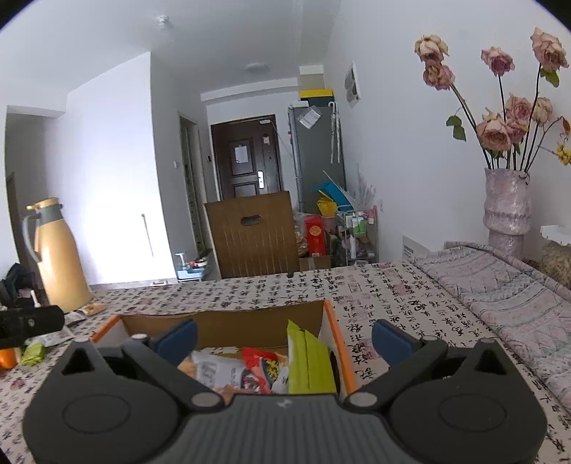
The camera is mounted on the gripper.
1. Guess how far the point at (x=225, y=297) is from the lens. Reply in plain English.
549 millimeters, roughly.
2. Find a red packet. Give the pixel, then the depth in mm.
(x=257, y=358), 255 millimeters
3. Give a pixel on a lime green packet, and its distance along the optical axis in mm.
(x=306, y=358), 230 millimeters
